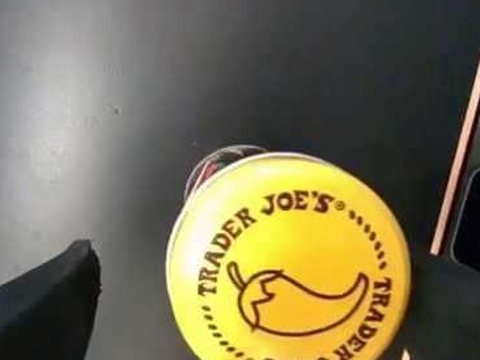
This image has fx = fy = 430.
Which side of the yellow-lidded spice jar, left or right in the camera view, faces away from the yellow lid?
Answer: Left.
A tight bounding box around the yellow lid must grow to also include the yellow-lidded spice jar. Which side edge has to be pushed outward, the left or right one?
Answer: Left.
